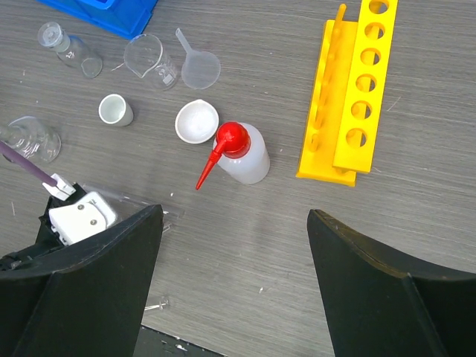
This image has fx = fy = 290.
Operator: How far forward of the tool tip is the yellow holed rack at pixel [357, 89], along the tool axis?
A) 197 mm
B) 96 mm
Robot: A)
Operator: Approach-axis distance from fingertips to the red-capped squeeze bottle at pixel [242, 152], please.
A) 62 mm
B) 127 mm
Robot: B)
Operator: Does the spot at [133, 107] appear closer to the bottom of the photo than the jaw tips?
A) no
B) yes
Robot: A)
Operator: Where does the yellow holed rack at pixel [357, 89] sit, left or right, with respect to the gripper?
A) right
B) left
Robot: A)
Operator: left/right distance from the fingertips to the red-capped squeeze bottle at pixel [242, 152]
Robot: 5 mm right.
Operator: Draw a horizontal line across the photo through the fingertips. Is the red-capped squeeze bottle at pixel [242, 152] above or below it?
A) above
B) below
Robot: A)
